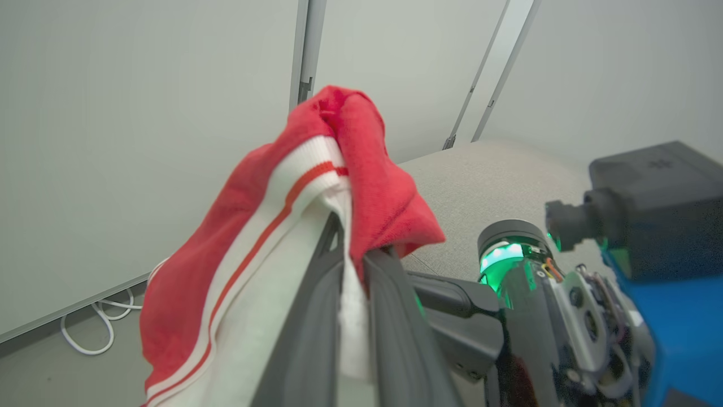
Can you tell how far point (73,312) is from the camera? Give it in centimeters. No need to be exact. Roughly 58 centimeters.
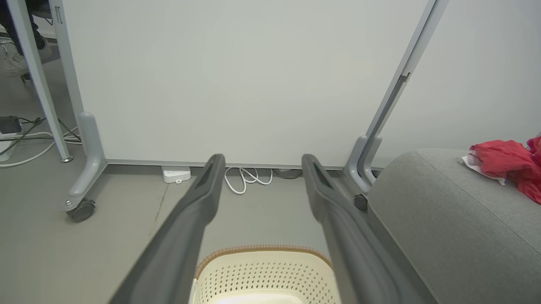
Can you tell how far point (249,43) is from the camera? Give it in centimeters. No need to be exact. Roughly 57 centimeters.
